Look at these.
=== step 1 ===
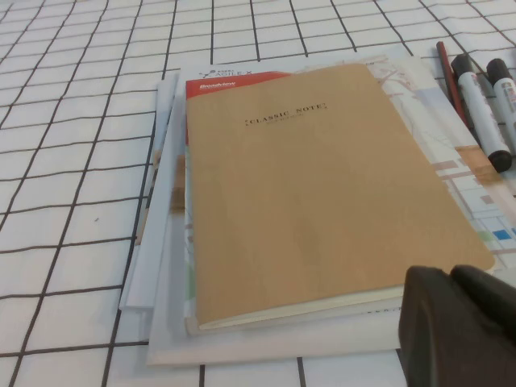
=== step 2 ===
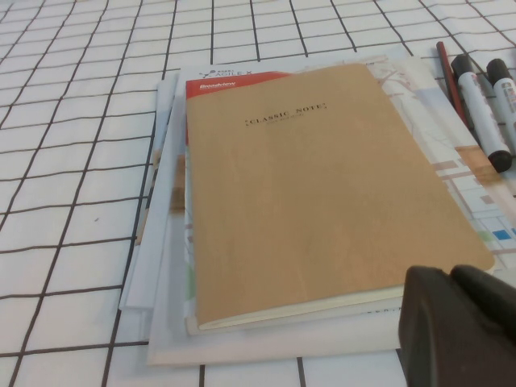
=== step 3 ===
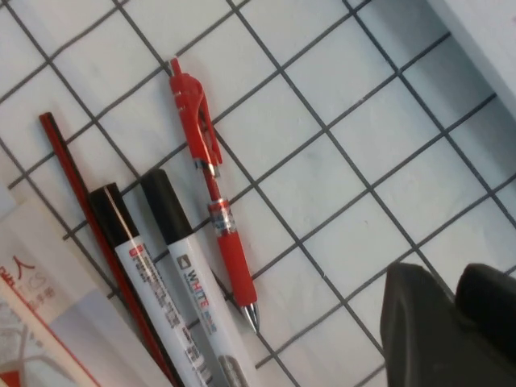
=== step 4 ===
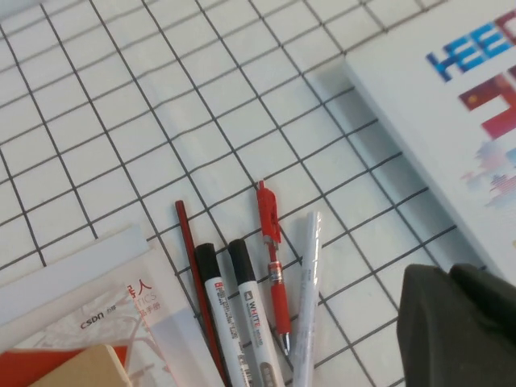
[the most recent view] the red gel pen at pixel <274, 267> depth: 0.395 meters
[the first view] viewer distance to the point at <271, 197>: 0.279 meters
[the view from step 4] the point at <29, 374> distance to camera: 0.357 meters
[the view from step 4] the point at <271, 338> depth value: 0.376 meters
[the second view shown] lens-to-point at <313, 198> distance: 0.274 meters
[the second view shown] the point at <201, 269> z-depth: 0.247 meters
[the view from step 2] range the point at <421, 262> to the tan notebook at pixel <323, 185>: 0.073 meters
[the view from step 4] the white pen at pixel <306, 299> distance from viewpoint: 0.393 meters
